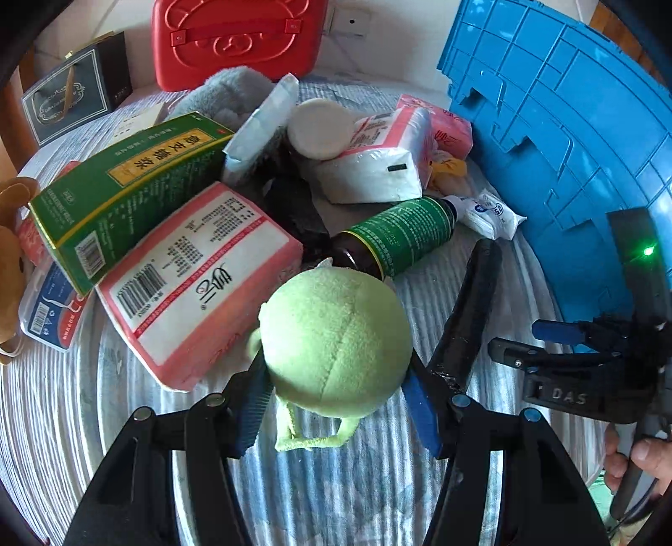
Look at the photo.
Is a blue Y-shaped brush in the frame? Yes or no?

No.

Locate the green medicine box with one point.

(126, 189)

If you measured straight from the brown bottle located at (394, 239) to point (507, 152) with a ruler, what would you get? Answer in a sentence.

The actual distance between the brown bottle located at (394, 239) and point (507, 152) is close to 9.2 in.

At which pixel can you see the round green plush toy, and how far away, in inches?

(336, 339), 3.4 in

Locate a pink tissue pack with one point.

(197, 281)

